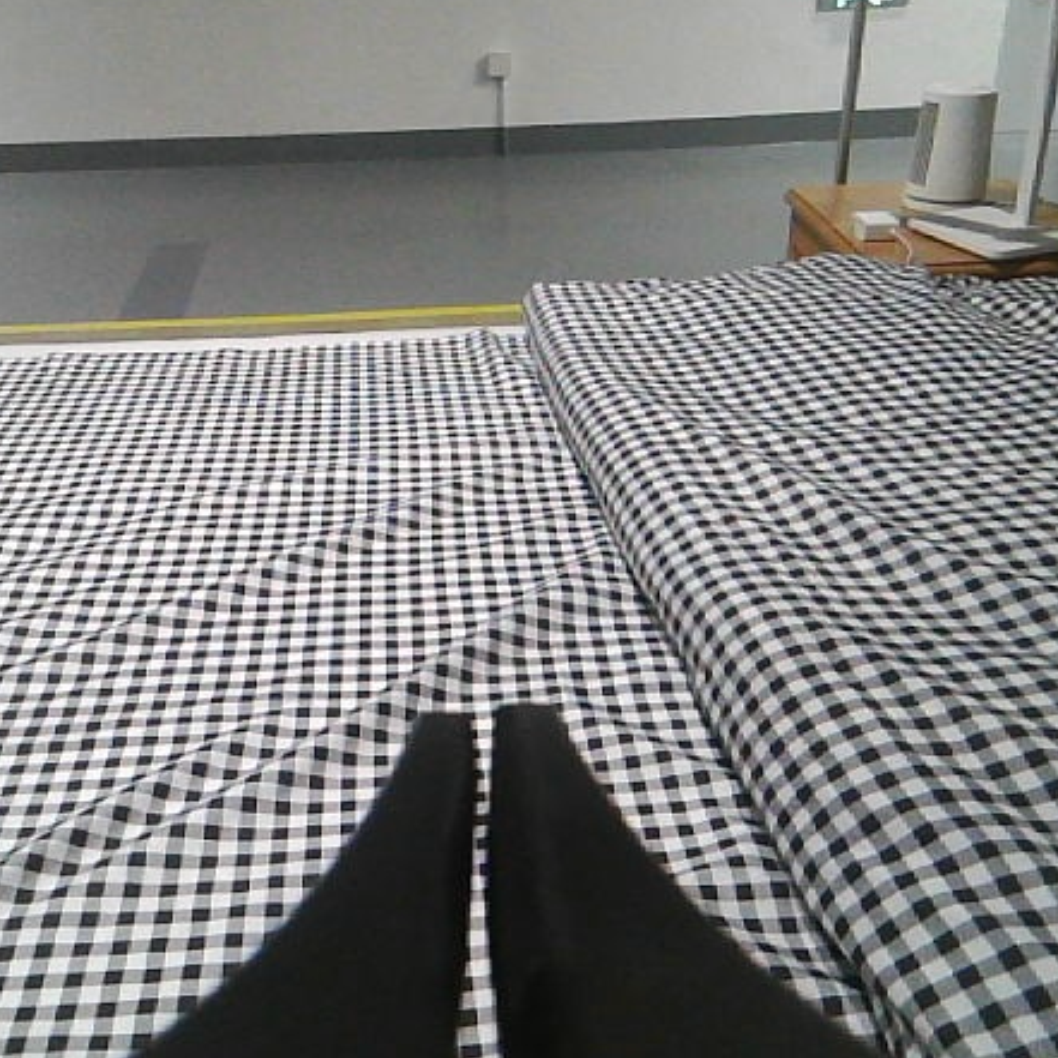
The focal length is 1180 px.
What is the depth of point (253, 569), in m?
1.010
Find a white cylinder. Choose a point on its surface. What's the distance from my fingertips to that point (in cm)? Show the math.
Where the fingertips would meet: at (492, 790), depth ≈ 12.0 cm
White cylinder: at (951, 166), depth ≈ 191.2 cm
Forward = object depth - fingertip depth = 191.2 - 12.0 = 179.2 cm
Right of the fingertips ≈ 74.1 cm
Down from the fingertips ≈ -56.1 cm
Distance = √(forward² + right² + down²) = √(179.2² + 74.1² + (-56.1)²) = 201.9 cm
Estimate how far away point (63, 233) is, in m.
3.931
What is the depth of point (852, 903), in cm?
60.6
